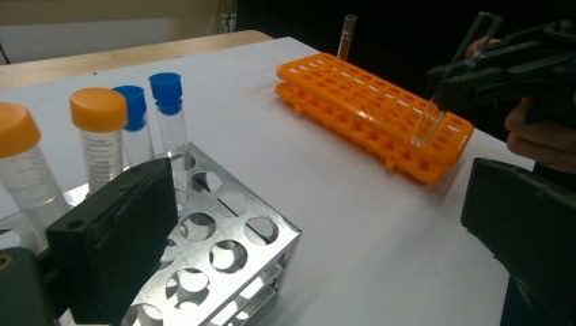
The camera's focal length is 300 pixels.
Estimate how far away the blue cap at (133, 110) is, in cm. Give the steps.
Actual size: about 2.2 cm
Edge pixels: (127, 85), (139, 130)
Size in the image = sqrt((139 - 127)^2 + (130 - 85)^2) = 47 px
Distance = focal length * actual size / size in the image = 300 * 2.2 / 47 = 14.0 cm
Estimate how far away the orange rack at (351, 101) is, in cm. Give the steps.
Actual size: about 23.9 cm
Edge pixels: (277, 69), (457, 159)
Size in the image = sqrt((457 - 277)^2 + (159 - 69)^2) = 201 px
Distance = focal length * actual size / size in the image = 300 * 23.9 / 201 = 35.7 cm
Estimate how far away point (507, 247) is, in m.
0.08
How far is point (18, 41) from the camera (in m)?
1.38
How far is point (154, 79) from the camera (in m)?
0.16
